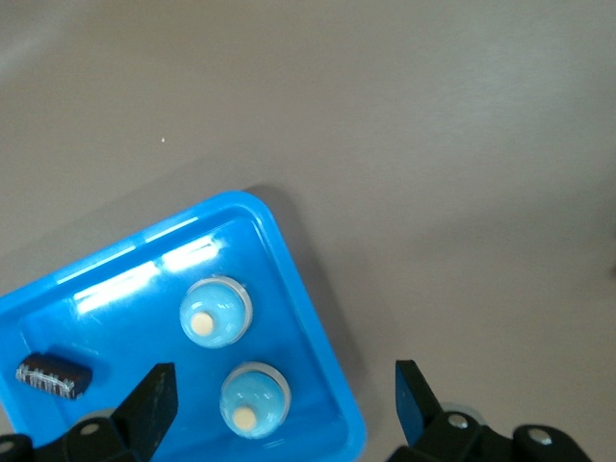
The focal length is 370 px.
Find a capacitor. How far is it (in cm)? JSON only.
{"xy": [53, 375], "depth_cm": 35.5}
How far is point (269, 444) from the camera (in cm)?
36.1
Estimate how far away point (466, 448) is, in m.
0.093
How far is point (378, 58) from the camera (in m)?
0.315
